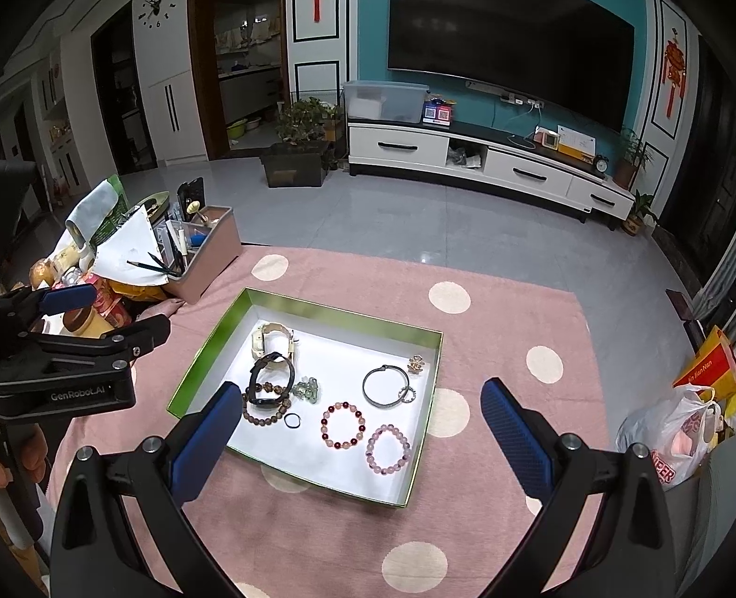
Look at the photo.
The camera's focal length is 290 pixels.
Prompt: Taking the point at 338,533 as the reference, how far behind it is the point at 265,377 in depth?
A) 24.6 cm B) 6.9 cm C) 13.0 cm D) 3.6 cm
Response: C

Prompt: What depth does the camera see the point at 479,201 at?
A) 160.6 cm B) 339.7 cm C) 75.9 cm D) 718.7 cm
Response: A

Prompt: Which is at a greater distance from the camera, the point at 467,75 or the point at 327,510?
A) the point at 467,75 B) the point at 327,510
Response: A

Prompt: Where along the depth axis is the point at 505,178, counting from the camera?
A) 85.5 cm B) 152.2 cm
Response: B

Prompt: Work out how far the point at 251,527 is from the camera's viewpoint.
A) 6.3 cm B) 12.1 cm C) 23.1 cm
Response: C

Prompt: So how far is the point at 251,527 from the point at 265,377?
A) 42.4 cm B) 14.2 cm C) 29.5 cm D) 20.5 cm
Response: D

